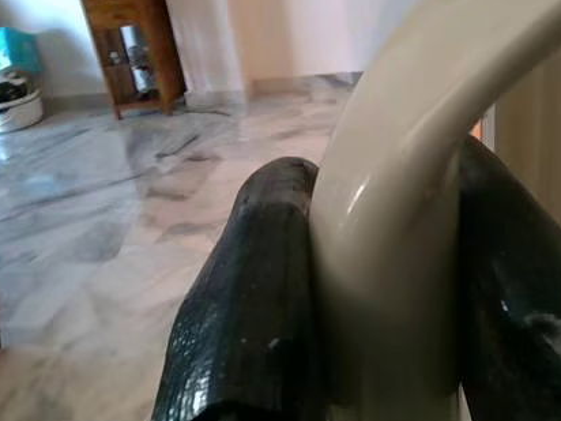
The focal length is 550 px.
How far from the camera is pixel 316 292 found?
0.072 m

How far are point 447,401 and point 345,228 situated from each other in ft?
0.099

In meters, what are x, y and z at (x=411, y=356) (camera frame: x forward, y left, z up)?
(0.070, -0.017, -0.018)

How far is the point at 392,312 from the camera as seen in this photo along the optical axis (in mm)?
67

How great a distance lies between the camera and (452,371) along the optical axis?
2.88 inches

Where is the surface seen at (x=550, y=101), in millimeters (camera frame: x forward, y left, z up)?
(699, -357, 144)

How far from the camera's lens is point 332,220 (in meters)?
0.067

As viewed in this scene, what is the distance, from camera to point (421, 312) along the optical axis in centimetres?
6.7

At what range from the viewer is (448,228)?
0.211 ft

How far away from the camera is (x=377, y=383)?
7.2cm

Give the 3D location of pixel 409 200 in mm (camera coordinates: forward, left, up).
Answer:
(60, -14, 1)

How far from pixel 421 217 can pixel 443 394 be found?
0.028 metres

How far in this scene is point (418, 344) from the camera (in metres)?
0.069

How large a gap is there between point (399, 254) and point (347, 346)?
0.052ft

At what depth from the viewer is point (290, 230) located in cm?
7.2
